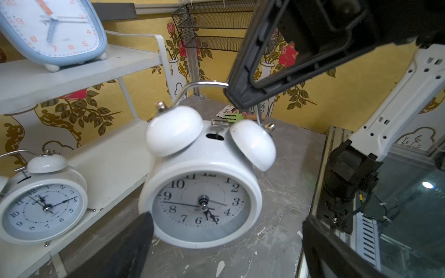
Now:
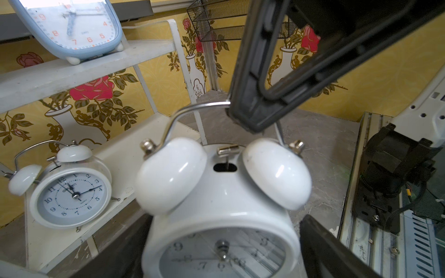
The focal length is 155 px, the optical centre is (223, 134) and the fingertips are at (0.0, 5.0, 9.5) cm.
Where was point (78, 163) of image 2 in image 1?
[52, 174]
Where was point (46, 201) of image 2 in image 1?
[12, 215]
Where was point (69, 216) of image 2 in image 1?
[37, 230]
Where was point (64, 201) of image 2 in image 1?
[33, 214]
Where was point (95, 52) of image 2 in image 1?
[77, 60]
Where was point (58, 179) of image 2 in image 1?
[28, 192]
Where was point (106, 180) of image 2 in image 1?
[82, 191]
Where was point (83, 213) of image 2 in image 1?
[54, 226]
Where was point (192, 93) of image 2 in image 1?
[173, 96]
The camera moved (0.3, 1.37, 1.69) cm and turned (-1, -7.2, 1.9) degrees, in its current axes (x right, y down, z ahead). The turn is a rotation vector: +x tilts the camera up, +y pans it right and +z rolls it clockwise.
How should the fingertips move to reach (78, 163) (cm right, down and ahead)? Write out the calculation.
In image 1: (52, 174)
Lens distortion: small
With the camera's turn undone = (52, 174) rotated by (1, 7.2, -1.9) degrees = (92, 171)
Shift in x = 92 - 78 = 14 px
Pixels from centre = 92 - 223 = -131 px
Depth = (focal length * move right - pixels from centre * move ahead) / shift = (155 * 0.3 - (-131) * 1.69) / 14 = (46.5 - (-221.39)) / 14 = 267.89 / 14 = 19.1 cm
Right of the camera ~ -17.9 cm
Down from the camera ~ 3.4 cm
Offset = (right, down, depth) - fingertips = (-17.9, 3.4, 19.1) - (0.0, 5.0, 9.5) = (-17.9, -1.6, 9.6) cm
Is that point where the fingertips would close? no
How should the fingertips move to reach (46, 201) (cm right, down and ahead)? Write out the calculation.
In image 1: (12, 215)
Lens distortion: small
With the camera's turn undone = (12, 215) rotated by (1, 7.2, -1.9) degrees = (63, 206)
Shift in x = 63 - 46 = 17 px
Pixels from centre = 63 - 223 = -160 px
Depth = (focal length * move right - pixels from centre * move ahead) / shift = (155 * 0.3 - (-160) * 1.69) / 17 = (46.5 - (-270.4)) / 17 = 316.9 / 17 = 18.6 cm
Right of the camera ~ -21.2 cm
Down from the camera ~ 7.6 cm
Offset = (right, down, depth) - fingertips = (-21.2, 7.6, 18.6) - (0.0, 5.0, 9.5) = (-21.2, 2.6, 9.1) cm
Is that point where the fingertips would close? no
